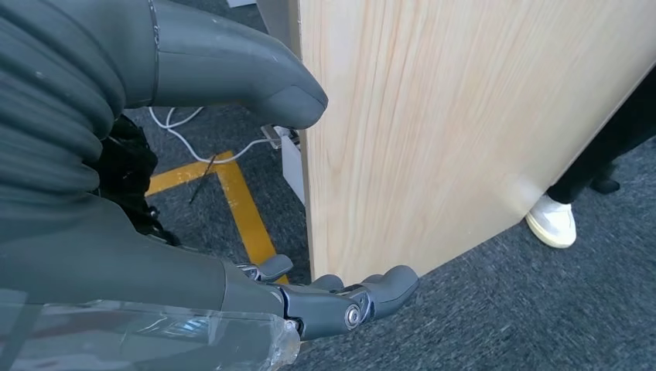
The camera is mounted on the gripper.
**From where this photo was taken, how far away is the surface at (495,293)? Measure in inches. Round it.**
28

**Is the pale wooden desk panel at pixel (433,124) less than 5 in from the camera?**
nope

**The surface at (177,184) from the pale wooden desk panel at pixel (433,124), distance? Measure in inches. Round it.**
30

